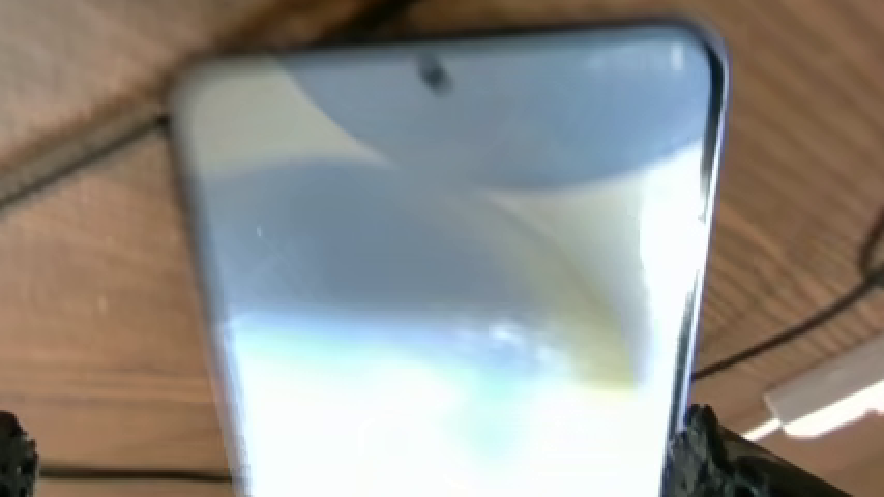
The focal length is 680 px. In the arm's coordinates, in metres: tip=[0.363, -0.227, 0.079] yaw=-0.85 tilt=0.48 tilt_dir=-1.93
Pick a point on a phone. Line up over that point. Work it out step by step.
Phone: pixel (450, 187)
Going straight down, the gripper lands at: (327, 347)
Offset right in the picture: about 0.020 m
Offset up in the picture: about 0.024 m
Picture right, in the arm's axes = (cos(yaw), sin(yaw)) = (cos(-0.85), sin(-0.85)) = (0.660, -0.751)
Picture up, in the arm's axes = (-sin(yaw), cos(yaw)) = (0.751, 0.660)
Move = offset right * picture right + offset up * picture up = 0.020 * (0.660, -0.751) + 0.024 * (0.751, 0.660) = (0.031, 0.001) m
Goal = tip + move = (0.363, -0.227) + (0.031, 0.001) = (0.394, -0.226) m
Length of the move = sqrt(0.031^2 + 0.001^2) = 0.031 m
Lined up already (within 0.02 m)? 0.031 >= 0.02, so no
